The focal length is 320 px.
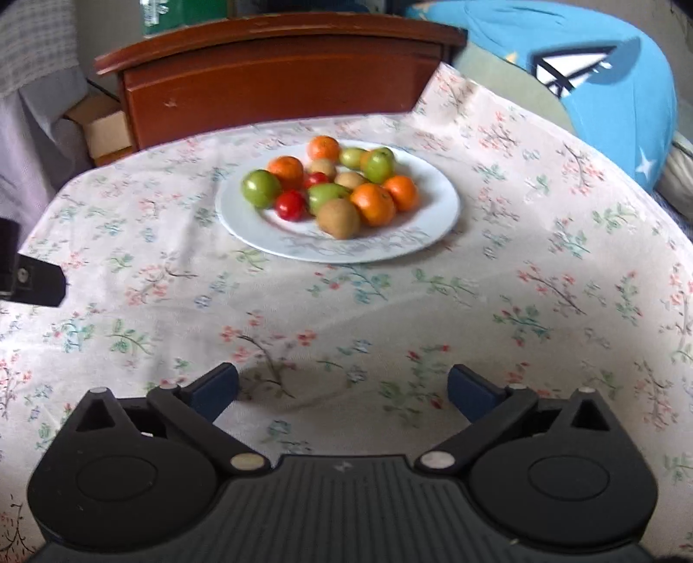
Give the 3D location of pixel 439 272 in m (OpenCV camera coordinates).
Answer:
(0.065, -0.013, 0.210)

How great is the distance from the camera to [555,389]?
5.65 inches

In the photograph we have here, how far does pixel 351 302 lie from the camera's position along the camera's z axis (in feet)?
0.62

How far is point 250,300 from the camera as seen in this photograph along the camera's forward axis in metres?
0.19

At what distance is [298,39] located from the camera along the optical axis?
0.987ft

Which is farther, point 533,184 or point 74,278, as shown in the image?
point 533,184

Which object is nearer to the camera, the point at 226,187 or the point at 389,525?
the point at 389,525

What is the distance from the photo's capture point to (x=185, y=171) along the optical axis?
12.40 inches

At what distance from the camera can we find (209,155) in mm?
340

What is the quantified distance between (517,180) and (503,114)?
0.08 metres

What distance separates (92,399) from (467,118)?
0.45 m

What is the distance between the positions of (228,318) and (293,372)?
54 mm

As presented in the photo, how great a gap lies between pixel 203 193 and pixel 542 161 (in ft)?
1.09

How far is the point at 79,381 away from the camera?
0.14m

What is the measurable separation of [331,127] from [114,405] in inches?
16.48

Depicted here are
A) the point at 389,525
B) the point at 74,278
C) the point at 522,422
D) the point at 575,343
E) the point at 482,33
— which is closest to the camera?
the point at 389,525

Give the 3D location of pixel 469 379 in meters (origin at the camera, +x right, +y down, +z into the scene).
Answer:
(0.047, 0.032, 0.110)

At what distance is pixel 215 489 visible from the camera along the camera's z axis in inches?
1.82

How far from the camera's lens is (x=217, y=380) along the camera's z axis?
11.1 cm

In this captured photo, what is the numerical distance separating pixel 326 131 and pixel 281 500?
0.42m

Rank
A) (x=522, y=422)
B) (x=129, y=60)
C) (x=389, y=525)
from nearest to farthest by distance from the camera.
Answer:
1. (x=389, y=525)
2. (x=522, y=422)
3. (x=129, y=60)

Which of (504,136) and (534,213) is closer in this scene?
(534,213)

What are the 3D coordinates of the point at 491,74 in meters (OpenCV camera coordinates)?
(0.182, -0.265, 0.297)
